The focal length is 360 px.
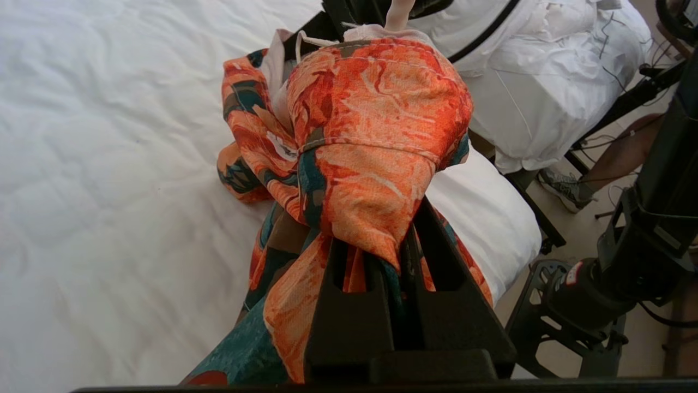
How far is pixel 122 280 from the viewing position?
0.348m

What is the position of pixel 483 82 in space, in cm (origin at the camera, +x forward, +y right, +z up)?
(102.9, 39.1, 35.2)

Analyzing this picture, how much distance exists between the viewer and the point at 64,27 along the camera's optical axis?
419 millimetres

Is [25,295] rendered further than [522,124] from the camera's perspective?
No

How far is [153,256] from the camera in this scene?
1.209 ft

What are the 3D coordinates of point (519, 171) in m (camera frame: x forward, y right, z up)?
(1.218, 0.588, 0.106)

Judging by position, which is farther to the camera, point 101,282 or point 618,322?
point 618,322

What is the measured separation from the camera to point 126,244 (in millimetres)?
360

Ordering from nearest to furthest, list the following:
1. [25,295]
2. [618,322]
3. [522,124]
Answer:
1. [25,295]
2. [618,322]
3. [522,124]

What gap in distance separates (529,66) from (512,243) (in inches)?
23.65

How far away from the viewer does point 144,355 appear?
12.96 inches

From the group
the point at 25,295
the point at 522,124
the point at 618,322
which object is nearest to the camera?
the point at 25,295

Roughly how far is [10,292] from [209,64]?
0.345m

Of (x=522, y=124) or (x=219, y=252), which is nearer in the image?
(x=219, y=252)

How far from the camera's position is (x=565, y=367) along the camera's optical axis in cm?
49.0

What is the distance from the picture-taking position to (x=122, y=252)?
14.02 inches

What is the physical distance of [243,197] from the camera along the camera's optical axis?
417 millimetres

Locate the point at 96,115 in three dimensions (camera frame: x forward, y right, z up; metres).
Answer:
(0.399, -0.289, 0.099)

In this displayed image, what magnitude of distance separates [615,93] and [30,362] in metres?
1.396

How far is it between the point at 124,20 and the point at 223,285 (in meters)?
0.366

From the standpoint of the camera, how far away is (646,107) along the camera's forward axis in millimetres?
1182

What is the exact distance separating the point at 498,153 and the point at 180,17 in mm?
957

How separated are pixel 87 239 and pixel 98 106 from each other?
16.1 centimetres
